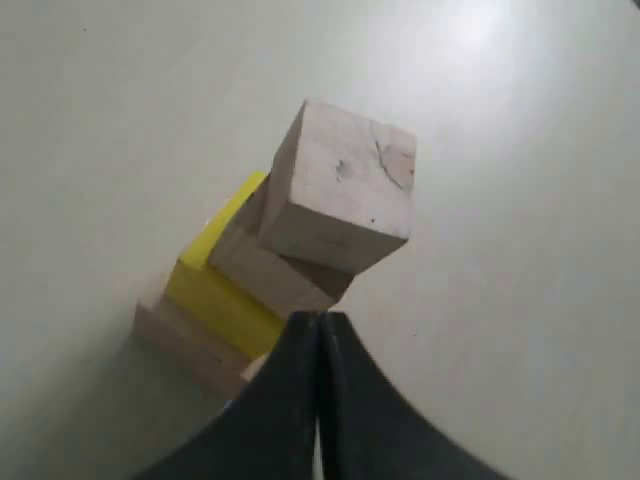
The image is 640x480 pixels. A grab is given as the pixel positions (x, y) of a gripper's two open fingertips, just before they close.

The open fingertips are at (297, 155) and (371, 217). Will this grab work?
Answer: No

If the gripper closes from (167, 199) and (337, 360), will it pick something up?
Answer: No

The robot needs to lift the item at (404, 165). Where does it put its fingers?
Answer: [[232, 144], [388, 289]]

